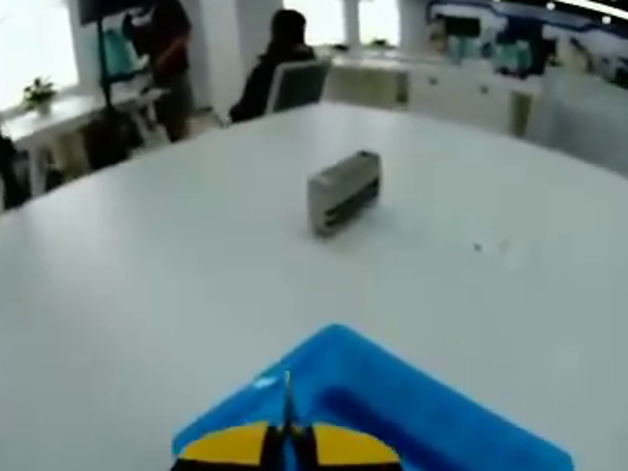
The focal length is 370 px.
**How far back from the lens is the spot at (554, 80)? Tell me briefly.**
Depth: 3.6 feet.

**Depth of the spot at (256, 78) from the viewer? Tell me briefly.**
Its depth is about 5.2 feet.

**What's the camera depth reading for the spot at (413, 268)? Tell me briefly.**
Close to 1.2 feet.

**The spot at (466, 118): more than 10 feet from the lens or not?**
No

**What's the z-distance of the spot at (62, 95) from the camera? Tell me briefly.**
Roughly 10.4 feet.

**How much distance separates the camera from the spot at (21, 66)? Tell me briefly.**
8.6 feet, roughly.

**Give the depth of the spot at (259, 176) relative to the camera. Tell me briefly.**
Looks like 1.9 feet.

